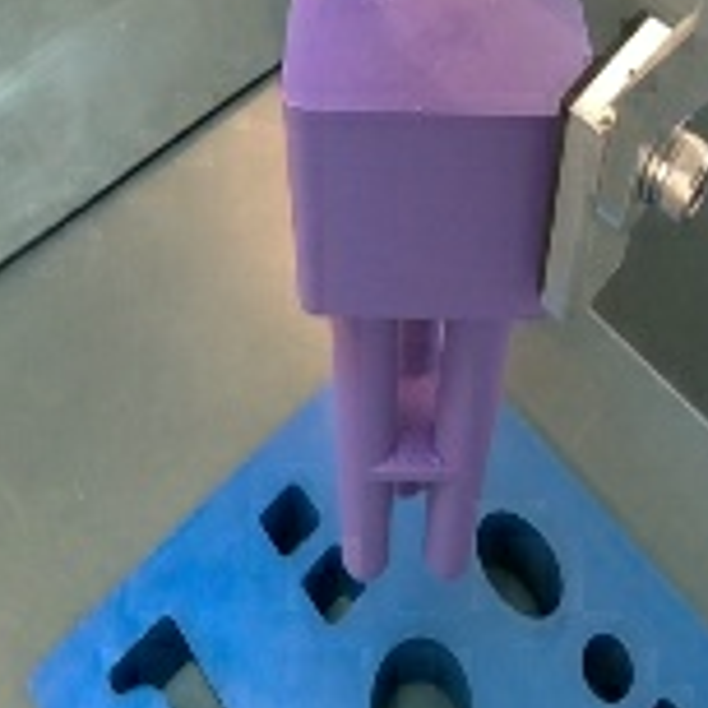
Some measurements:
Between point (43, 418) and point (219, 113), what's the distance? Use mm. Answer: ~217 mm
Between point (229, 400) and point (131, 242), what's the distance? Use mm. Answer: ~123 mm
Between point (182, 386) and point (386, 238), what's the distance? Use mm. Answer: ~331 mm
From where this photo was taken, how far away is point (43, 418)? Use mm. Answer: ~441 mm
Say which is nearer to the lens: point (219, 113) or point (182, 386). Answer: point (182, 386)
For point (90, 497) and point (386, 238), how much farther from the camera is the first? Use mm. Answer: ~281 mm
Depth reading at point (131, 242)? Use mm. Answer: ~500 mm
